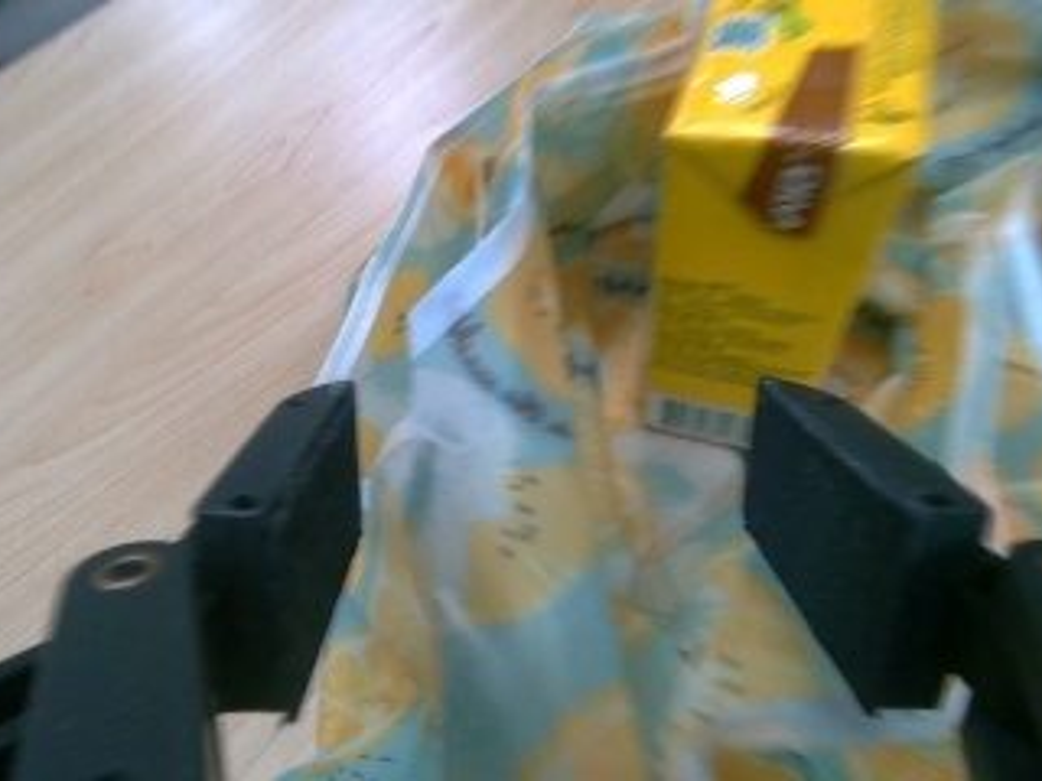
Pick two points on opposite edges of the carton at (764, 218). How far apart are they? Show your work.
True size: about 3.8 cm
Edge pixels: (662, 210), (886, 228)
Size in pixels = sqrt((886 - 662)^2 + (228 - 210)^2) = 225 px
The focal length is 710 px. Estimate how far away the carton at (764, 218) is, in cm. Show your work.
Depth = focal length * true size / size in pixels = 710 * 3.8 / 225 = 12.0 cm
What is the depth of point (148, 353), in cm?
25.6
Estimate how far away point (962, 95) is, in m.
0.202
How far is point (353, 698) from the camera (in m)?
0.164
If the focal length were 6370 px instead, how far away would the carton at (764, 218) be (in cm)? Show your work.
Depth = focal length * true size / size in pixels = 6370 * 3.8 / 225 = 107.6 cm
